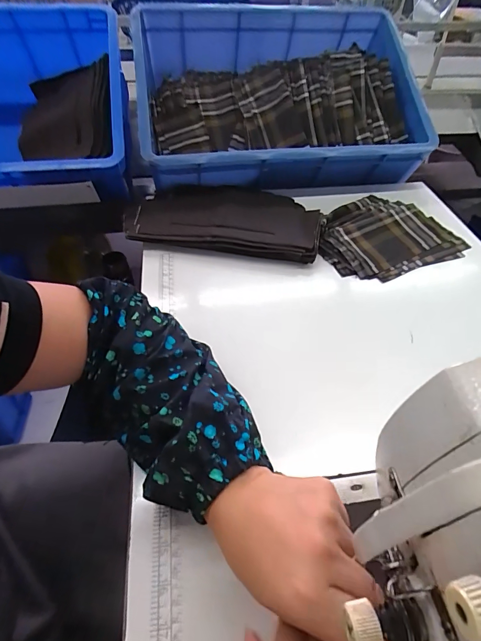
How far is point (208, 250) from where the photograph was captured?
1.741 feet

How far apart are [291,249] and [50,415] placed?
1.956 ft

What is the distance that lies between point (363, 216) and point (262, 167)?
0.627 feet

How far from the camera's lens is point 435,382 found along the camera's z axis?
0.155 m

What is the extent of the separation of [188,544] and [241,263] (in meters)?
0.363

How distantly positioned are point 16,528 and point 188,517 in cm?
22.4

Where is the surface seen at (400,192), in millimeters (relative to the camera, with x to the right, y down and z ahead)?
(302, -241, 676)

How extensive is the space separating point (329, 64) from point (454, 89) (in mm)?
525

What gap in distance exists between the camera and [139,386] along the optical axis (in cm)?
29.9

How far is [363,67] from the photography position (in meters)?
0.679

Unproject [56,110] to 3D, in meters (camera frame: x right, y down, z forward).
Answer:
(-0.371, -0.423, 0.724)

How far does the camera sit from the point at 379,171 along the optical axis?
0.680 metres

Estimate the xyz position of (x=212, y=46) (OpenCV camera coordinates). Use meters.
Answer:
(-0.057, -0.554, 0.726)

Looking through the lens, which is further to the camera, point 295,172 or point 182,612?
point 295,172

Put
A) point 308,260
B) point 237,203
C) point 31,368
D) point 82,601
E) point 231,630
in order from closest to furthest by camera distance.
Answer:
point 231,630
point 31,368
point 82,601
point 308,260
point 237,203

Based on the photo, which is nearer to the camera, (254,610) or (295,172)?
(254,610)

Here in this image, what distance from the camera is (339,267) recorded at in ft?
1.718

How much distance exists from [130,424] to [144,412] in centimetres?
2.9

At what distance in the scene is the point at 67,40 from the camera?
2.161 feet

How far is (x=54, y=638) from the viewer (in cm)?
35.1

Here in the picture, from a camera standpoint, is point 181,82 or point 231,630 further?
point 181,82

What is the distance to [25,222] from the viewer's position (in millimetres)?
672

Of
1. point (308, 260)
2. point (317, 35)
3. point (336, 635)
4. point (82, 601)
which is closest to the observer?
point (336, 635)
